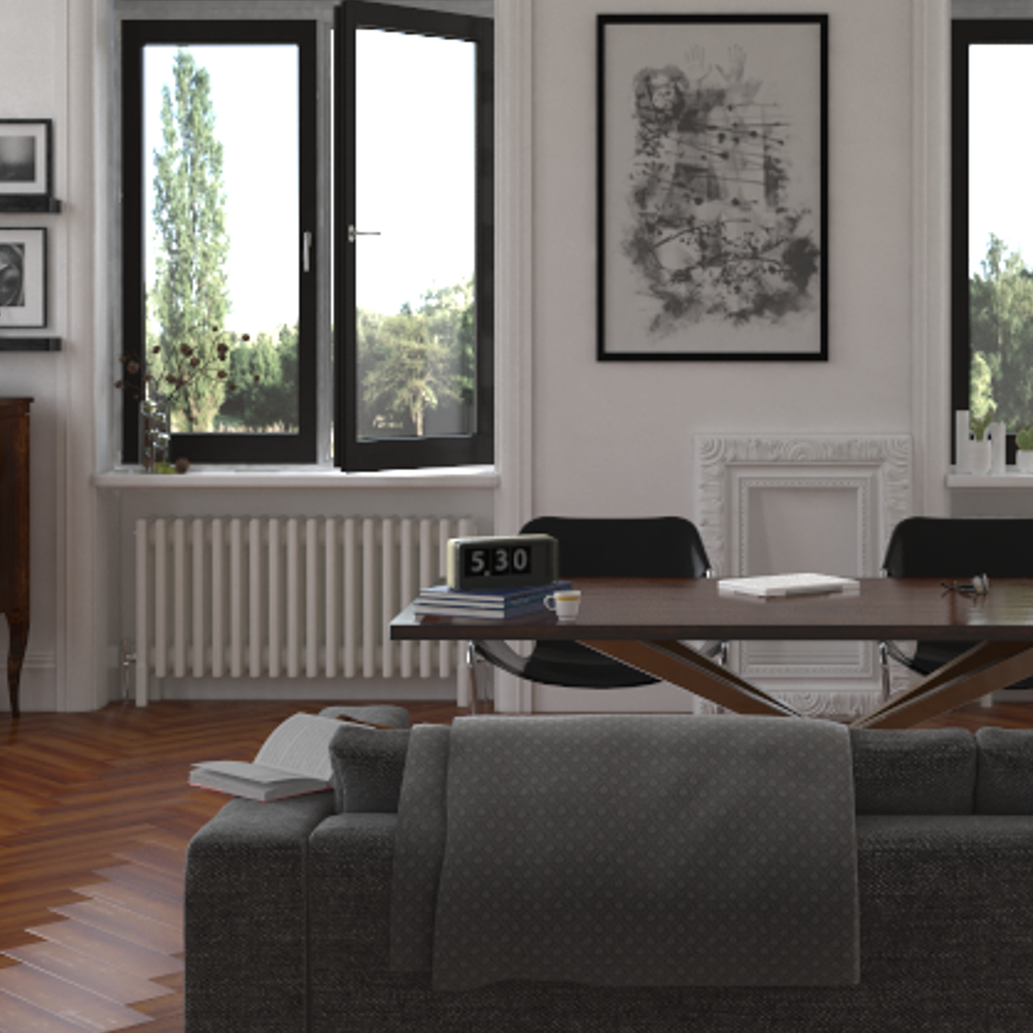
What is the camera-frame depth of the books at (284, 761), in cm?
396.1
